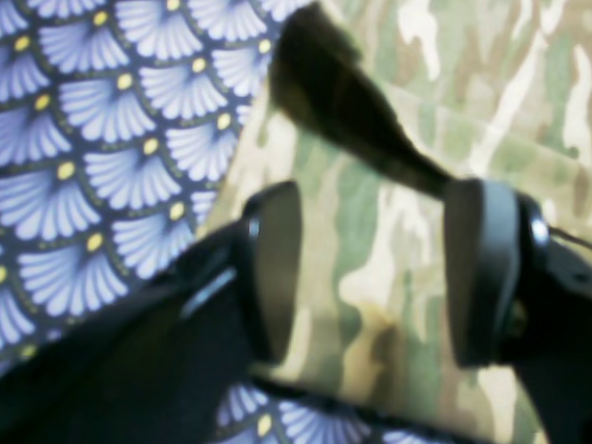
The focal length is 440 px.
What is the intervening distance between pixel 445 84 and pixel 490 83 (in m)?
0.02

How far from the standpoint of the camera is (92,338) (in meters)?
0.07

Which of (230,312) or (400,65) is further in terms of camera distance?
(400,65)

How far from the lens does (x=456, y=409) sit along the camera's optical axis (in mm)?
143

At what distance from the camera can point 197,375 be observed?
8.1 cm

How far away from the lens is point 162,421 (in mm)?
72

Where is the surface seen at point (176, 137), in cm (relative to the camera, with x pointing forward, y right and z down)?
(17.7, -4.3, -3.1)

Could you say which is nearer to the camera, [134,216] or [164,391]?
[164,391]

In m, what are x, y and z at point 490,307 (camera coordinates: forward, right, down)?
(0.081, 0.038, 0.017)

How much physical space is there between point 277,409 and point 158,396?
0.282 ft

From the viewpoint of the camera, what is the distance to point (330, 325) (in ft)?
0.49

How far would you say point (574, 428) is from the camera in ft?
0.22

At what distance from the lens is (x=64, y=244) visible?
0.16m

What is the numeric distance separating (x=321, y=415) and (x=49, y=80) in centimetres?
15.6

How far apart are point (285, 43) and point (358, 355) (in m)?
0.12

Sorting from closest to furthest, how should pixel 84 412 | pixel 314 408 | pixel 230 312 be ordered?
pixel 84 412 → pixel 230 312 → pixel 314 408

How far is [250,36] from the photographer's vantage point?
19.3cm

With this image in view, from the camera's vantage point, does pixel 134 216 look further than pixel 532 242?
Yes

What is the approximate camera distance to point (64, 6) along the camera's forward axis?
0.19 m

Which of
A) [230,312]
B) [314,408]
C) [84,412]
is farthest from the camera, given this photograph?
[314,408]

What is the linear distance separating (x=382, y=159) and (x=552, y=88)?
0.303 ft

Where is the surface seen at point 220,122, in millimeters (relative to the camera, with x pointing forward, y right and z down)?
(180, -28, -38)

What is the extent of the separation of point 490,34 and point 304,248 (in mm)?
137
